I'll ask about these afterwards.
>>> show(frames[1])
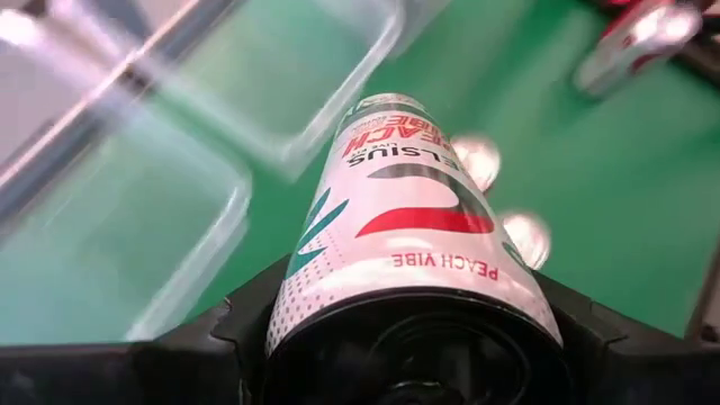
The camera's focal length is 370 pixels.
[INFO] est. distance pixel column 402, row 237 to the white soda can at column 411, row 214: 8 millimetres
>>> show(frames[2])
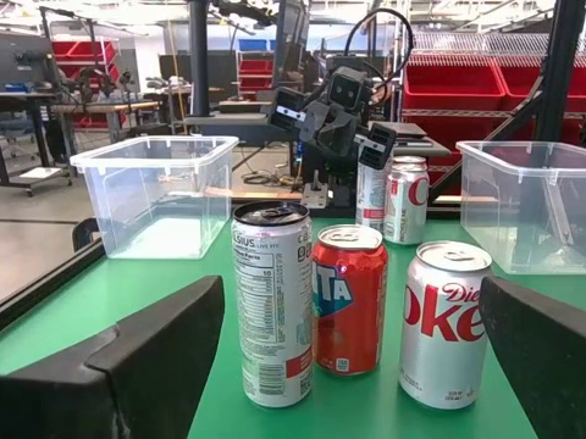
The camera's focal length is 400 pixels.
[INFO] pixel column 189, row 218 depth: 551 millimetres
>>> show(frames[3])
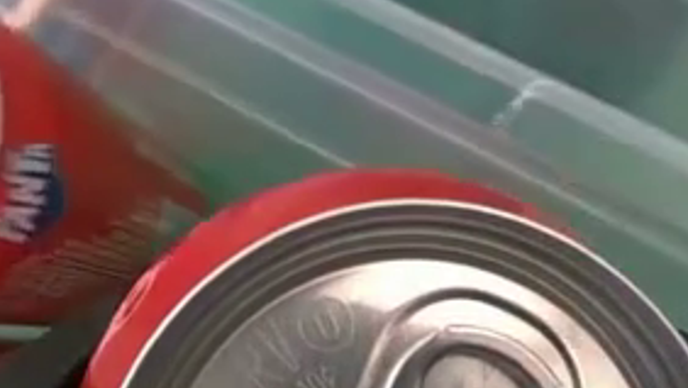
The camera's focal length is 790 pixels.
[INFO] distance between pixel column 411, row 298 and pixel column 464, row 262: 6 millimetres
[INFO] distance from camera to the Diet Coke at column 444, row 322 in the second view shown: 271 millimetres
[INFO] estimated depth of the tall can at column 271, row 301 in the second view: 273 millimetres
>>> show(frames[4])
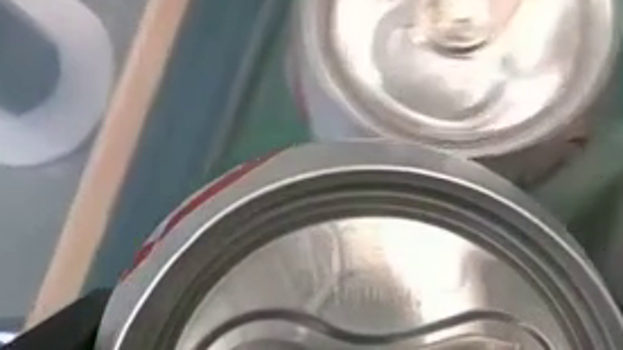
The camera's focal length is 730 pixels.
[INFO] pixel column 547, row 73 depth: 125 millimetres
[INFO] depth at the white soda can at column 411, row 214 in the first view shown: 76 millimetres
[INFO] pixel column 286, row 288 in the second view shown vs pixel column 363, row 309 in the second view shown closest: Pixel column 286, row 288 in the second view shown
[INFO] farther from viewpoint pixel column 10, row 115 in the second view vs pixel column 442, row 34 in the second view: Pixel column 10, row 115 in the second view
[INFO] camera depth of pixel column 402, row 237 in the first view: 70 millimetres
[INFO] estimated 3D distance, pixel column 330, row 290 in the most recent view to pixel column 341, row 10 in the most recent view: 61 millimetres
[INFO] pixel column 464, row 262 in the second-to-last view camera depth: 72 millimetres
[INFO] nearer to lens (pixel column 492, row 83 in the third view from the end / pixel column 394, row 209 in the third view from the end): Pixel column 394, row 209 in the third view from the end
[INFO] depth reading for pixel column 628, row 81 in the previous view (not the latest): 253 millimetres
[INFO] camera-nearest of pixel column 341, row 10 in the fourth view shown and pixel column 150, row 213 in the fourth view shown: Pixel column 341, row 10 in the fourth view shown
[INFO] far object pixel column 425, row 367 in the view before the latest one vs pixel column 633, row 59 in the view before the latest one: Pixel column 633, row 59 in the view before the latest one
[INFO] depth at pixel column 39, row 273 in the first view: 372 millimetres
